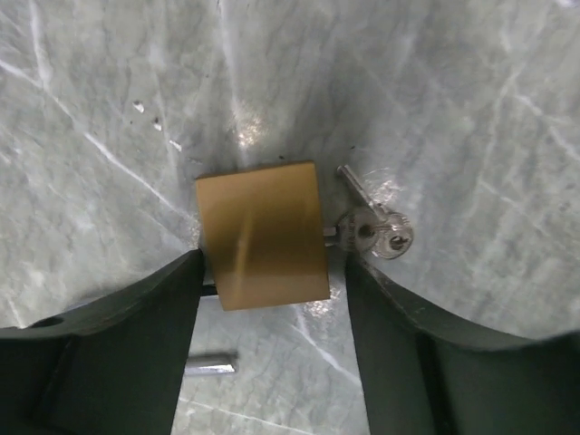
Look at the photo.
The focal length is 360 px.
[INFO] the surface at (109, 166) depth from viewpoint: 143 millimetres
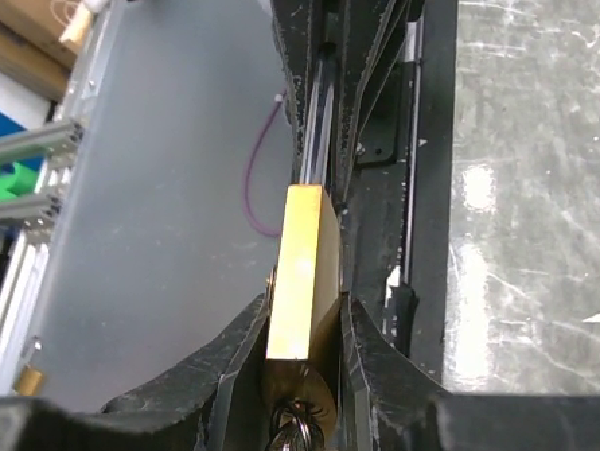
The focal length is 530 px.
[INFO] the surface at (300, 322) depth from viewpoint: 111 millimetres
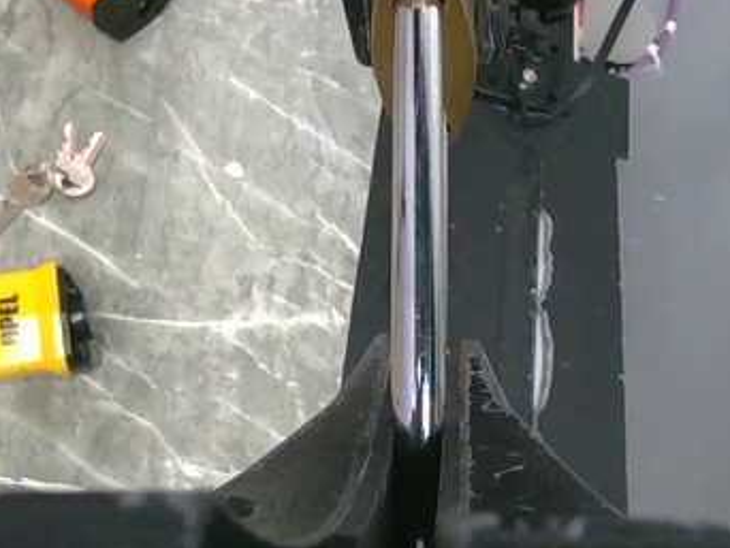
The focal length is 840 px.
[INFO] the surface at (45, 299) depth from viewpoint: 371 millimetres
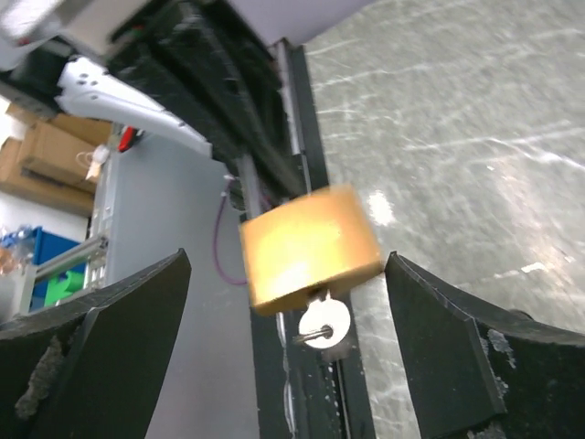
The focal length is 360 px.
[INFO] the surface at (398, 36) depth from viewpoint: 564 millimetres
